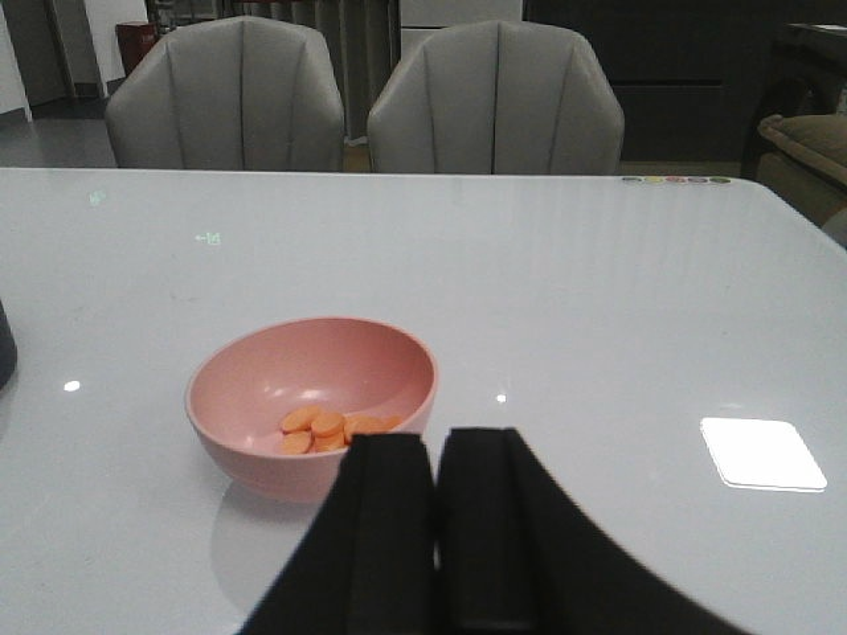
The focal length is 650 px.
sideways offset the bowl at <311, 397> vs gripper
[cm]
left 7.5 centimetres
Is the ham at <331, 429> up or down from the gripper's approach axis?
down
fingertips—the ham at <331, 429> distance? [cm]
26.4 centimetres
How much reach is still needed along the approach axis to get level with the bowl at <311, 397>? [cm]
27.2 centimetres
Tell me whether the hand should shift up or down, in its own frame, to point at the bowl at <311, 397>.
down
